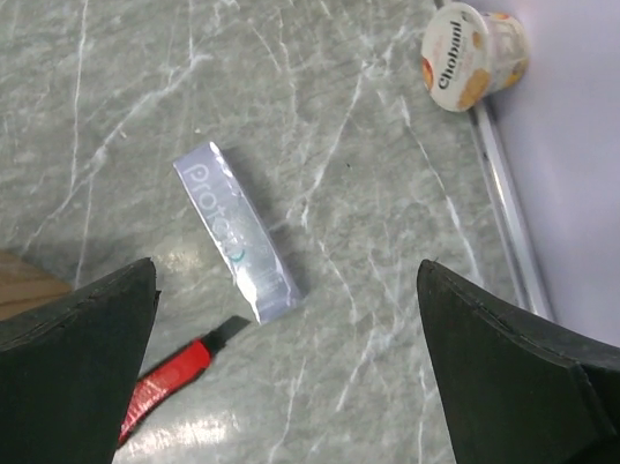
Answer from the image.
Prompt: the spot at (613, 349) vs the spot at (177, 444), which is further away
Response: the spot at (177, 444)

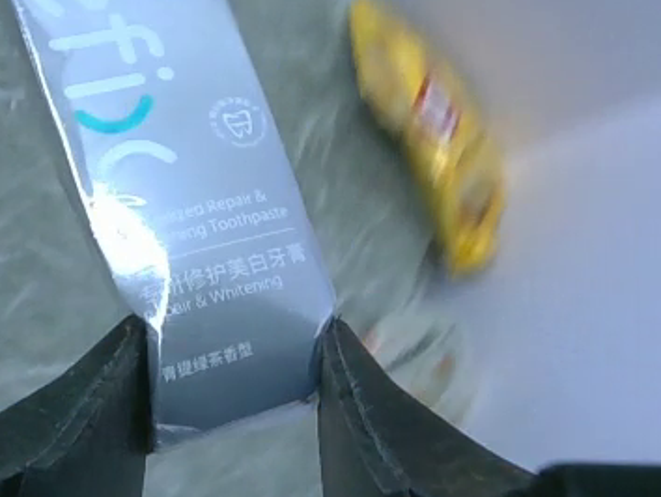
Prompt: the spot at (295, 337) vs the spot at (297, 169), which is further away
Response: the spot at (297, 169)

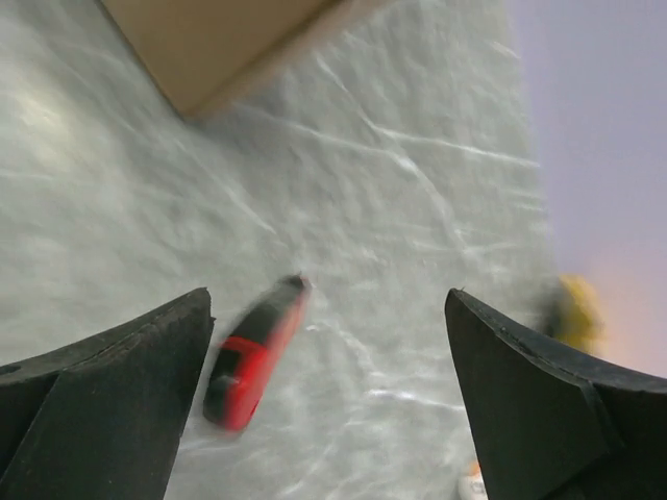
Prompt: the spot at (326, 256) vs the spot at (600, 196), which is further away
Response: the spot at (600, 196)

